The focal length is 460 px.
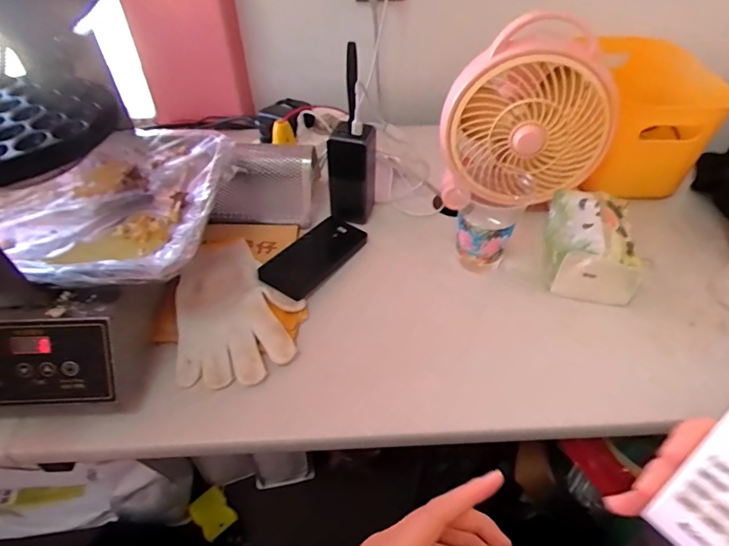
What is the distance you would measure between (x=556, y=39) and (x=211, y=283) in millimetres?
490

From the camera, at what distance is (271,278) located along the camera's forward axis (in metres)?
0.549

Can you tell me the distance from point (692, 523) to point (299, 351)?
1.166ft

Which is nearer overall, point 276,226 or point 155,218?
point 155,218

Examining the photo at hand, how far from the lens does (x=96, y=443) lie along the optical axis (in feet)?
1.393

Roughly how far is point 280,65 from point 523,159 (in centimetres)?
60.6

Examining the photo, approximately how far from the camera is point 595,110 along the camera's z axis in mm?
550

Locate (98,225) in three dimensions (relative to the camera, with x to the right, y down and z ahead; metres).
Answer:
(-0.285, -0.051, 0.493)

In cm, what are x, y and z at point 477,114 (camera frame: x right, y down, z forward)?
(14.2, -19.8, 57.7)

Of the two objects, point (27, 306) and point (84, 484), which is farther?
point (84, 484)

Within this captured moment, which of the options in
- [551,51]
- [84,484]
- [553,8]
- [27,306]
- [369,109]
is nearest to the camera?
[27,306]

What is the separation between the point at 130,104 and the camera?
72.6cm

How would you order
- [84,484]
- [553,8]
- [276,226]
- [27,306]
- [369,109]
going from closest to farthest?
[27,306] → [276,226] → [84,484] → [369,109] → [553,8]

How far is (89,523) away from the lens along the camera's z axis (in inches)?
27.93

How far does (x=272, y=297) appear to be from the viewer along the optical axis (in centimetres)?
53.5

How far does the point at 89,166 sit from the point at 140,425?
32.6cm

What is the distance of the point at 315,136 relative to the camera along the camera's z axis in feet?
2.484

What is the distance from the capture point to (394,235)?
0.634m

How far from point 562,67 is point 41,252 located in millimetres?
596

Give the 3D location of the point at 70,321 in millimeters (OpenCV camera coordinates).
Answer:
(-259, 43, 407)

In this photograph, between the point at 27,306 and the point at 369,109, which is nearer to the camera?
the point at 27,306

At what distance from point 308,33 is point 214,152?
0.581 meters

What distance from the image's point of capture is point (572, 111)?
0.551 meters
